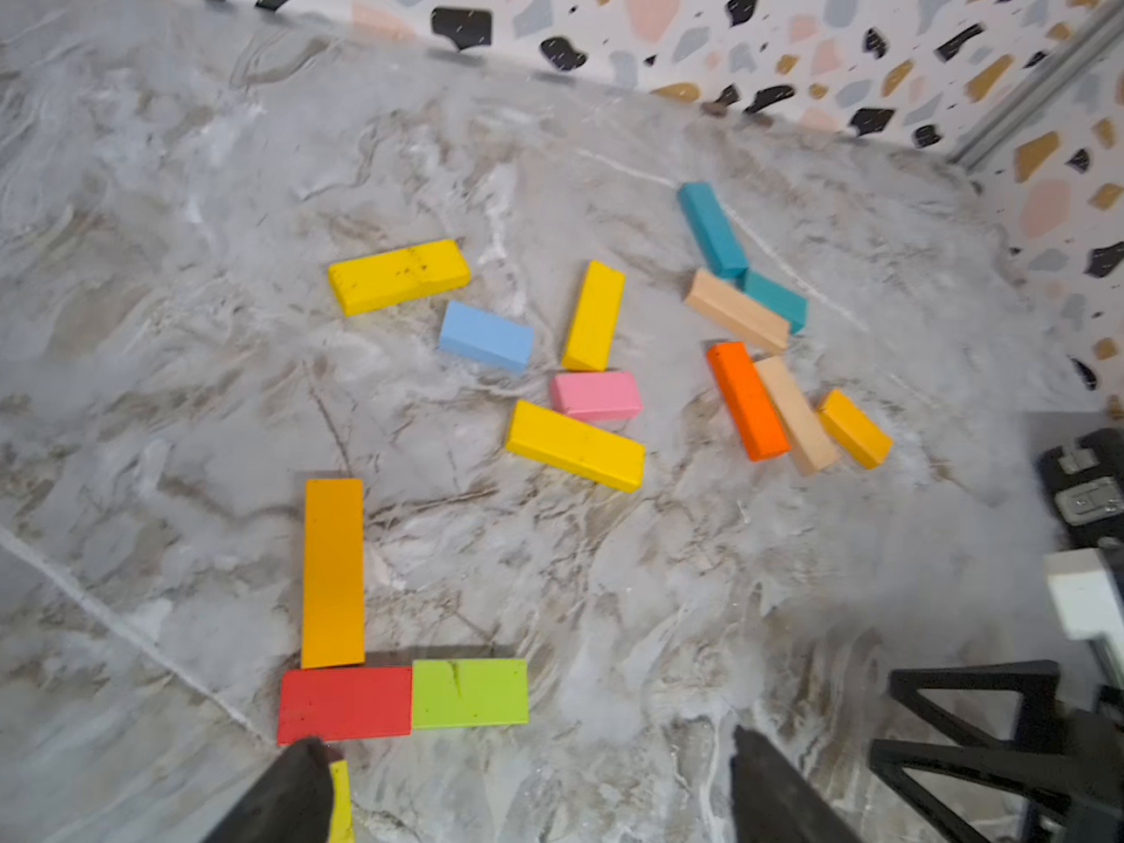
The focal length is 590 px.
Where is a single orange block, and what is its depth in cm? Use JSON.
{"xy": [745, 400], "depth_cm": 43.3}
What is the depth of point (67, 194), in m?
0.352
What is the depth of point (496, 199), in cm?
45.8
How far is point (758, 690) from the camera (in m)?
0.360
